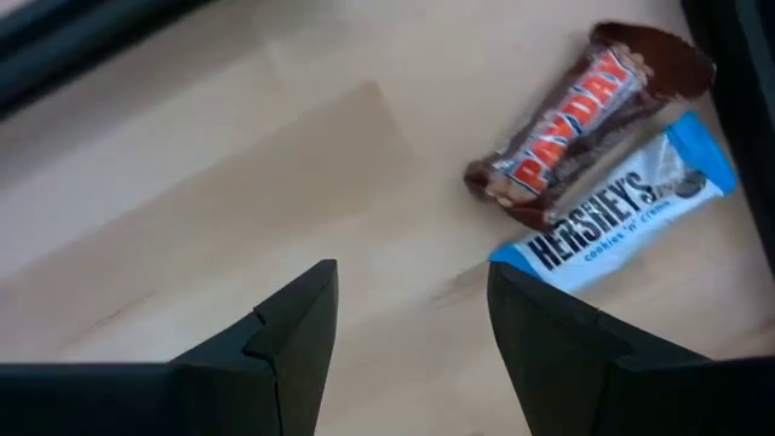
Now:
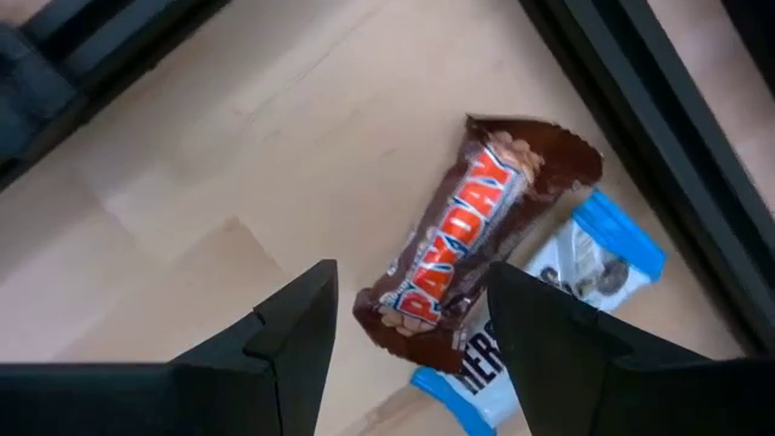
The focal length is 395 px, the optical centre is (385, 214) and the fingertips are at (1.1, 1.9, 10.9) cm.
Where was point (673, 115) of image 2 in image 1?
out of view
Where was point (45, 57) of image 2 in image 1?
out of view
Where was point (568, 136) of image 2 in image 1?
[686, 48]
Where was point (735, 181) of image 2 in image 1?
out of view
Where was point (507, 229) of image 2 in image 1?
[614, 124]
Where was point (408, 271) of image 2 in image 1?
[524, 144]
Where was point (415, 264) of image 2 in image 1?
[533, 137]
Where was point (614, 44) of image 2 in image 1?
out of view
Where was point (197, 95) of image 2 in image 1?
out of view
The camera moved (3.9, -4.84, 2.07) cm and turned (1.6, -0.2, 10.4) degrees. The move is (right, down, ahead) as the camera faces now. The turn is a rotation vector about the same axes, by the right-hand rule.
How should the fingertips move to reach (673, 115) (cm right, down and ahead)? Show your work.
In image 1: out of view, so can't triangulate
Depth by eye: about 12.0 cm
Right of the camera: about 8.9 cm
Down from the camera: about -3.1 cm
From the fingertips = (right, down, depth) - fingertips = (8.9, -3.1, 12.0) - (1.1, 1.9, 10.9) = (7.8, -5.0, 1.1) cm
Would the fingertips close on that exact spot? no
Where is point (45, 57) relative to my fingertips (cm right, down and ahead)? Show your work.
In image 1: out of view, so can't triangulate
Depth by eye: about 10.3 cm
Right of the camera: about -9.0 cm
Down from the camera: about -4.2 cm
From the fingertips = (right, down, depth) - fingertips = (-9.0, -4.2, 10.3) - (1.1, 1.9, 10.9) = (-10.1, -6.1, -0.6) cm
Would the fingertips close on that exact spot? no
